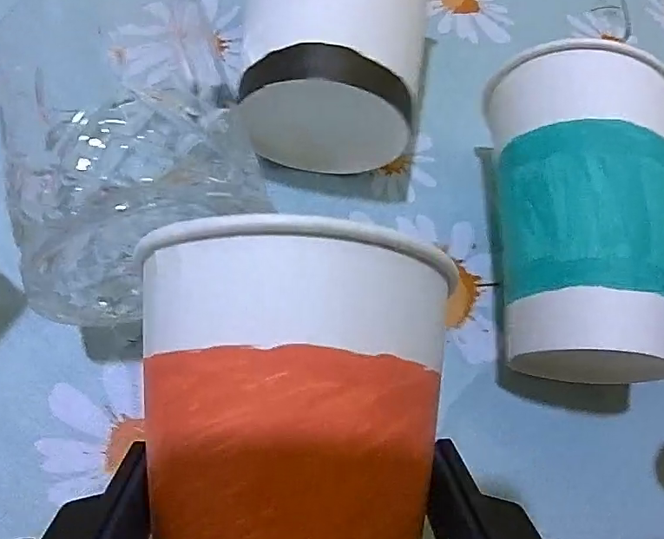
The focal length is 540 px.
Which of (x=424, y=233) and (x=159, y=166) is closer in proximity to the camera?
(x=159, y=166)

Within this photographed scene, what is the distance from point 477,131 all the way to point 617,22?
167mm

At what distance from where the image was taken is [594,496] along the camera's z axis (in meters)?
0.152

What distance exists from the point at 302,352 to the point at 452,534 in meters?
0.046

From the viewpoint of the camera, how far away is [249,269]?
0.088 m

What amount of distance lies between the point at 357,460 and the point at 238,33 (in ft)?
0.616

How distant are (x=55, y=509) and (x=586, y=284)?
15.7 cm

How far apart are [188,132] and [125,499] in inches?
3.12

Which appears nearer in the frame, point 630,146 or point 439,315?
point 439,315

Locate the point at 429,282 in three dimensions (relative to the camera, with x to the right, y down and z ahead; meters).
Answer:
(0.018, 0.002, 0.101)

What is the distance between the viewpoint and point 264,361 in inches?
3.36

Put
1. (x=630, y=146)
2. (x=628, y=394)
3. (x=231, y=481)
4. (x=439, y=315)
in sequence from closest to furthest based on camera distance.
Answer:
(x=231, y=481)
(x=439, y=315)
(x=630, y=146)
(x=628, y=394)

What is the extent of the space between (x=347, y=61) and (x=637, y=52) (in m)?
0.089

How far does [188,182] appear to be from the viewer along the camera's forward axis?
0.118m

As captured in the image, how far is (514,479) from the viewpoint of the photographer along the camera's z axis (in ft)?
0.496

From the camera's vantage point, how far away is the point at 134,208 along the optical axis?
113 millimetres

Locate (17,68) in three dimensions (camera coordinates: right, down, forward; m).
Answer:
(-0.079, -0.054, 0.114)

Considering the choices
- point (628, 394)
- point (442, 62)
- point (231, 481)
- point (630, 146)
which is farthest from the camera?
point (442, 62)

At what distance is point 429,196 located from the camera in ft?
0.620

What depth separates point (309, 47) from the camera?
0.456 ft

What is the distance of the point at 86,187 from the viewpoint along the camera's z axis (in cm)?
10.9

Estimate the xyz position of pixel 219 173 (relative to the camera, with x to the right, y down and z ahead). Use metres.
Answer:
(-0.026, -0.023, 0.125)
